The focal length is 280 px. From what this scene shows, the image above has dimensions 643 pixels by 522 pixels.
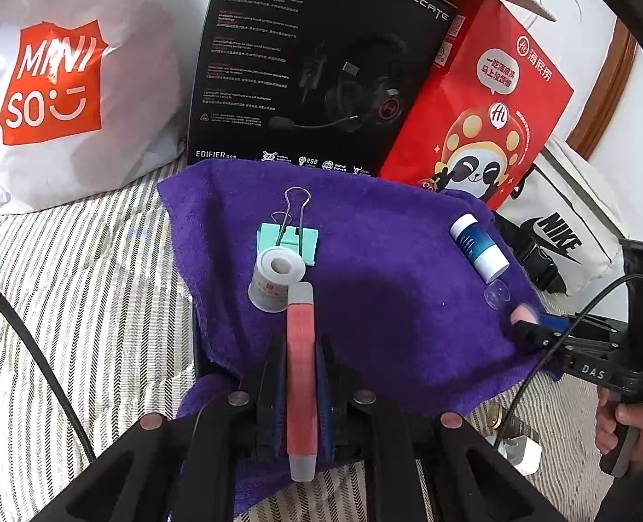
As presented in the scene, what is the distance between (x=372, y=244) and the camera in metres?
0.246

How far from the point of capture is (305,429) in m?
0.091

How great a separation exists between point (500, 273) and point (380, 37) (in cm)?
26.5

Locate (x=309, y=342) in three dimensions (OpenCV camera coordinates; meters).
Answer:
(-0.005, 0.032, 0.110)

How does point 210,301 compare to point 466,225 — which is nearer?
point 210,301

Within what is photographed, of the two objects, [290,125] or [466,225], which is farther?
[466,225]

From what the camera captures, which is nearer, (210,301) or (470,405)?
(210,301)

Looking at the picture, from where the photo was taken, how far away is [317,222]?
0.240m

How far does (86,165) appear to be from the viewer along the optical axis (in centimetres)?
14.6

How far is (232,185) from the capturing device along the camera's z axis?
205mm

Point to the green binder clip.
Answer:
(290, 239)

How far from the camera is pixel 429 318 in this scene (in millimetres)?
214

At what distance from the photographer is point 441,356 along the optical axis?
193 millimetres

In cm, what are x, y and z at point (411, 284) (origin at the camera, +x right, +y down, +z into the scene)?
(7.7, 2.0, 23.1)

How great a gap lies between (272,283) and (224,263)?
4.3cm

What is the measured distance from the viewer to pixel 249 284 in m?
0.177

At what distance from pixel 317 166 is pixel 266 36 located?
14.6 centimetres

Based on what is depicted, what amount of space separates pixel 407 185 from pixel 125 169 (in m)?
0.268

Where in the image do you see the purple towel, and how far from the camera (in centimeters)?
(396, 274), 23.3 centimeters
